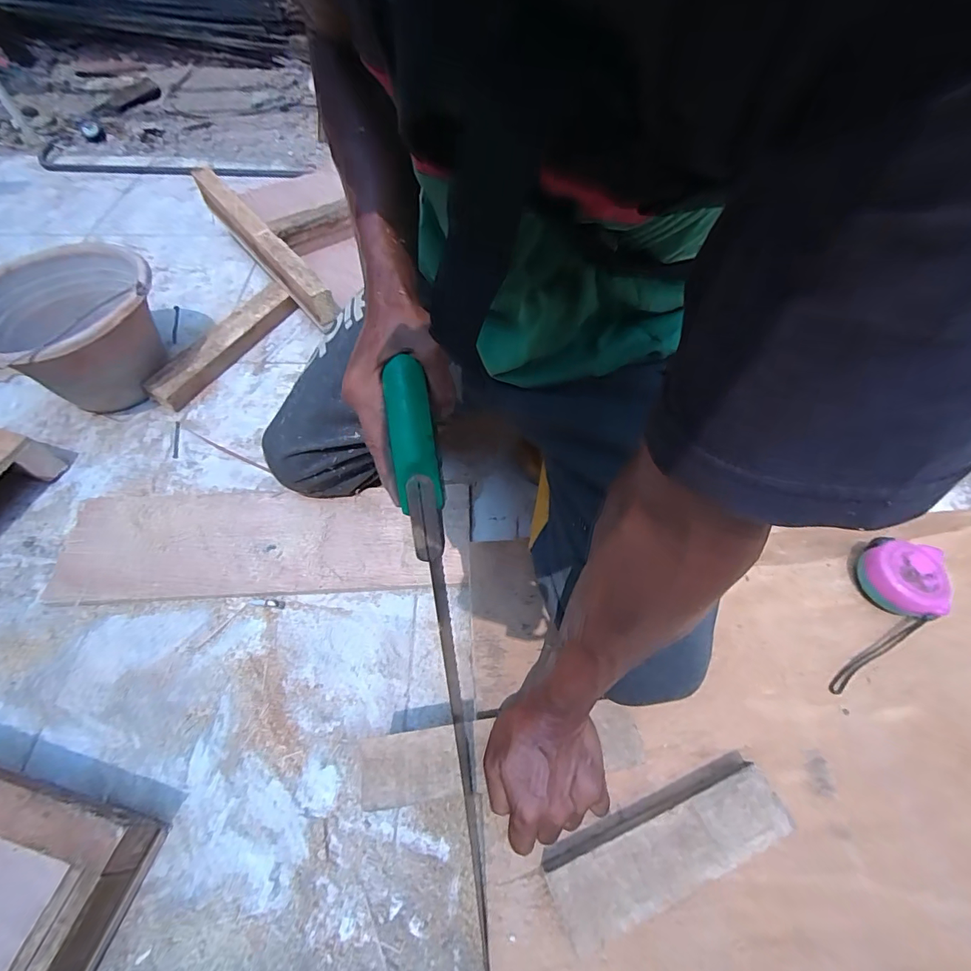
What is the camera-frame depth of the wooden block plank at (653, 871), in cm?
37.9
